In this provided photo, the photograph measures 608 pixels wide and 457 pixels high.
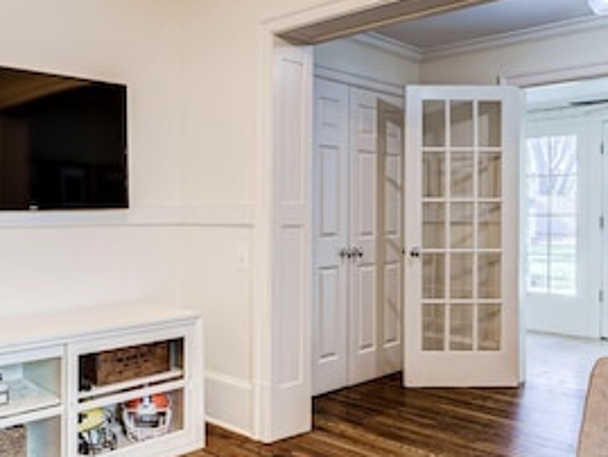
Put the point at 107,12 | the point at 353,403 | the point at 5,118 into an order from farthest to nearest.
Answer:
the point at 353,403, the point at 107,12, the point at 5,118

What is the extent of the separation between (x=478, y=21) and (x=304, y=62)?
5.45 feet

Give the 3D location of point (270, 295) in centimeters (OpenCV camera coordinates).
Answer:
(-19, 34, 341)

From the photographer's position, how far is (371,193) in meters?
4.89

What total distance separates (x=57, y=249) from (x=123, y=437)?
959 mm

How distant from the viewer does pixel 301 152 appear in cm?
360

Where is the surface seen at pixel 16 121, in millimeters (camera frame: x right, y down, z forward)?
(-1283, -483, 2810)

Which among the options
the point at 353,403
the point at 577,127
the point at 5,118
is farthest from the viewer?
the point at 577,127

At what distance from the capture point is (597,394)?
5.87 feet

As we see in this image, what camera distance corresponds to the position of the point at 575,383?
506 centimetres

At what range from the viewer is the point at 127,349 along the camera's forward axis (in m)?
2.94

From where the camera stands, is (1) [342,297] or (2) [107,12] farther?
(1) [342,297]

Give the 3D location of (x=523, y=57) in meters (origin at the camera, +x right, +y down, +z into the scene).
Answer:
(1.45, -1.18, 5.13)

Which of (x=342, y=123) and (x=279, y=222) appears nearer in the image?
(x=279, y=222)

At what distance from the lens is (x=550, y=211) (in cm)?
724

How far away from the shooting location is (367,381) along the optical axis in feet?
15.8

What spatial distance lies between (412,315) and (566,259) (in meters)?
2.96

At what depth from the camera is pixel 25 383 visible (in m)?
2.74

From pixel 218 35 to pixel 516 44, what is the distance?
2449mm

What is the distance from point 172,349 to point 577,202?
200 inches

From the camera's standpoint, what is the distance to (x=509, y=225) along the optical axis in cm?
495

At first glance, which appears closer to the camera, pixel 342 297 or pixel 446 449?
pixel 446 449

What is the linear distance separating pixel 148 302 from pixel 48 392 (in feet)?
3.14
